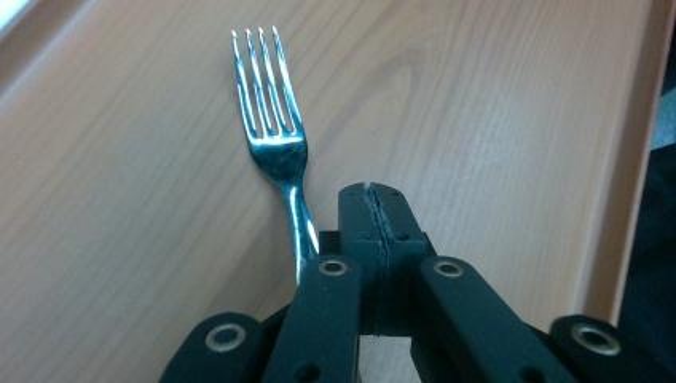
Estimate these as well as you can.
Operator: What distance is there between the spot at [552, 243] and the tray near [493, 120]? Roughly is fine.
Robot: 6cm
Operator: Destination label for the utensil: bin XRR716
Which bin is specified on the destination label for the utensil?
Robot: Bin XRR716
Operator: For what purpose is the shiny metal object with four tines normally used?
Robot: It is normally used for picking up and eating food.
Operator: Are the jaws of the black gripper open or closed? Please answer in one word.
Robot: Closed
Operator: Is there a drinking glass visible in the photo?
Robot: No, there is not.
